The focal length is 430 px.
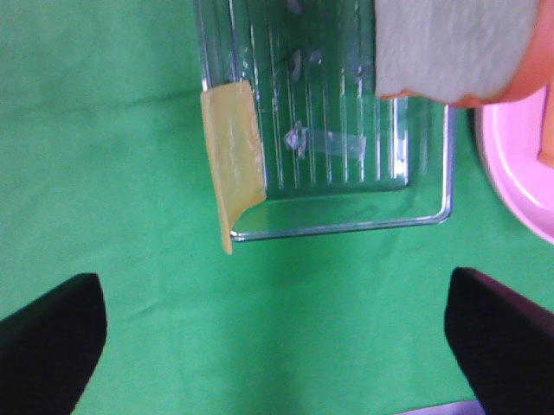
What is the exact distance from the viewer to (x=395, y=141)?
284 millimetres

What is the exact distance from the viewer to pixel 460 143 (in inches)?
11.40

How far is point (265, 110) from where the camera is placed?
0.273m

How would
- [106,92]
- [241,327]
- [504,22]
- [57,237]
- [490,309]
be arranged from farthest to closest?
[241,327], [57,237], [106,92], [504,22], [490,309]

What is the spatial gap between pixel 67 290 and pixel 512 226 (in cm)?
30.2

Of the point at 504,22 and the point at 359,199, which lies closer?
the point at 504,22

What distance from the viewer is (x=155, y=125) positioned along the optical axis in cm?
27.3

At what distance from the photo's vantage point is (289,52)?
0.868 ft

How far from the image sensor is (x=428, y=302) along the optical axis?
1.062ft

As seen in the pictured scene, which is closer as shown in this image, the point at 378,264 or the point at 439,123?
the point at 439,123

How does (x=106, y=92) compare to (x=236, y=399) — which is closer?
(x=106, y=92)

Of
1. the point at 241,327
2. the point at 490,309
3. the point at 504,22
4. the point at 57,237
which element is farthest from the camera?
the point at 241,327

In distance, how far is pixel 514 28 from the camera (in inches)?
5.87

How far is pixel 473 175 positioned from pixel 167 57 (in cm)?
21.7

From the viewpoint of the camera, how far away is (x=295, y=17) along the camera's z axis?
26.0 centimetres

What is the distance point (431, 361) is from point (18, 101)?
0.347 meters

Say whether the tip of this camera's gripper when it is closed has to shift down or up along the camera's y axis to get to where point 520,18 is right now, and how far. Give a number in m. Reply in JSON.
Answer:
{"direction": "up", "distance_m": 0.089}

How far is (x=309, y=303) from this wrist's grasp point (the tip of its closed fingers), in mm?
205

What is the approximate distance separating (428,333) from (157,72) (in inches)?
10.77

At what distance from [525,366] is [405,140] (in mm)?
210

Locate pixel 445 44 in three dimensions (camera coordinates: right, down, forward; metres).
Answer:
(0.076, -0.064, 0.191)

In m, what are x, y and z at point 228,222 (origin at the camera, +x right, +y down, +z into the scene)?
(-0.024, 0.017, 0.216)

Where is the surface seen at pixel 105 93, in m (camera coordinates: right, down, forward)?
(-0.105, -0.059, 0.266)

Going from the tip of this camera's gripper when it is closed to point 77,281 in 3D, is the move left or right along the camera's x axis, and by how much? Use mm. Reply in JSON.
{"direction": "left", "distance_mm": 50}

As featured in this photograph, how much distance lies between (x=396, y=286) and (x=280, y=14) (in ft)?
0.676

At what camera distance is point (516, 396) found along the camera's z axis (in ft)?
0.301

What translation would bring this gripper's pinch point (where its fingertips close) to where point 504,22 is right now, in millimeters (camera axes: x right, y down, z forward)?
(82, -91, 33)
